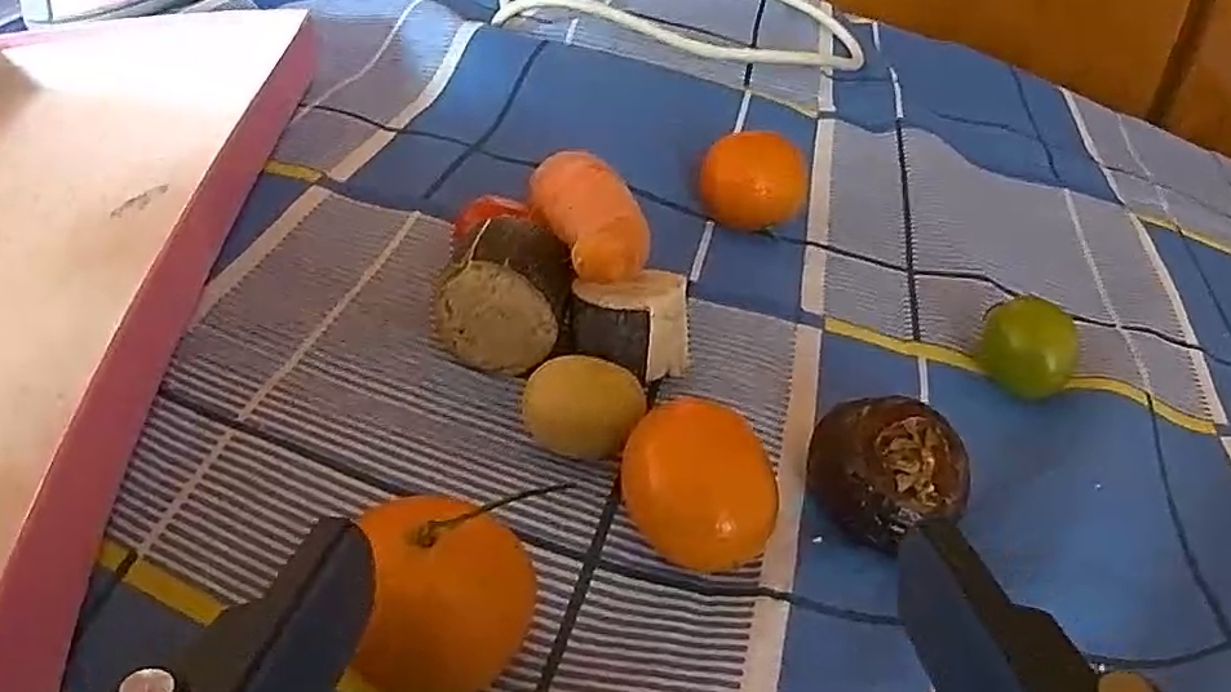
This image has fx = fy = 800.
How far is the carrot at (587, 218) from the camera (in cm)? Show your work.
Physical size ≈ 2.4 cm
Endpoints: (559, 238), (630, 190)
Size in the image = √((630 - 559)² + (238 - 190)²) = 86 px
Distance from the camera = focal length · physical size / size in the image = 800 · 2.4 / 86 = 22.3 cm
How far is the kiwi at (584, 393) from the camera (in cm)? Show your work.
Physical size ≈ 2.4 cm
Endpoints: (584, 355), (584, 458)
Size in the image = 458 - 355 = 103 px
Distance from the camera = focal length · physical size / size in the image = 800 · 2.4 / 103 = 18.6 cm
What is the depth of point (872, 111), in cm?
37.6
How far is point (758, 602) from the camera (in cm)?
16.4
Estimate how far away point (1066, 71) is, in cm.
48.5
